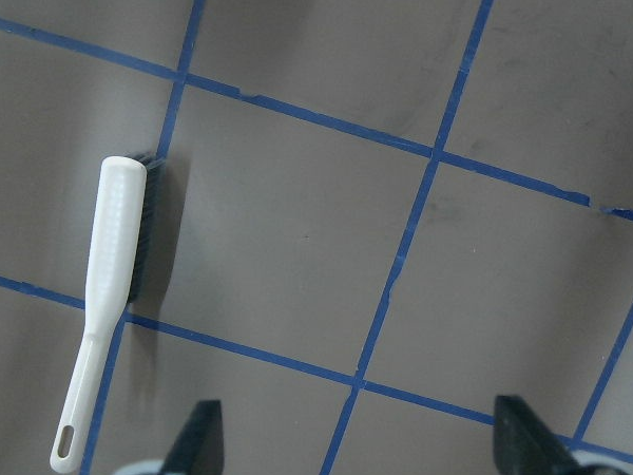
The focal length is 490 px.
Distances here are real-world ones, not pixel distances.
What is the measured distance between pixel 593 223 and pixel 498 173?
106 millimetres

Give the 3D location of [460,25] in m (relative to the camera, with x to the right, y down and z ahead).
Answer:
(0.129, -0.190, 0.438)

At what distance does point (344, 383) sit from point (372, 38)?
335mm

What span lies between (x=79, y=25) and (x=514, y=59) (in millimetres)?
394

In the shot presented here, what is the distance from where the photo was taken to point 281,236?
0.474 metres

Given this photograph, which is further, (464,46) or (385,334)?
(385,334)

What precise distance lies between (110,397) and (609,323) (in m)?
0.512

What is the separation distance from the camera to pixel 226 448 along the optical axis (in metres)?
0.515

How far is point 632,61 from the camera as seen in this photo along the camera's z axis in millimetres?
442

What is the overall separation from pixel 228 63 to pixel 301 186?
12.9 centimetres

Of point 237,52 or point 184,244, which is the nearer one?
point 237,52

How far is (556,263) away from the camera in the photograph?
476 mm

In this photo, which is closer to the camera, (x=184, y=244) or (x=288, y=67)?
(x=288, y=67)

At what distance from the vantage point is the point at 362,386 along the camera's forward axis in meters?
0.501

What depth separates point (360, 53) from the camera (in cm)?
44.3

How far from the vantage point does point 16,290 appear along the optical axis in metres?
0.487

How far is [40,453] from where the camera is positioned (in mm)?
519

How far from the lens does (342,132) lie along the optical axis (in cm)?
45.6

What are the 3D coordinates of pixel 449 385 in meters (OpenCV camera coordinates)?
(0.136, 0.152, 0.500)

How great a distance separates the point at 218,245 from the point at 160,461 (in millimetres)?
243

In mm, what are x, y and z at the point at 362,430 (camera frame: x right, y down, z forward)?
(48, 201, 510)
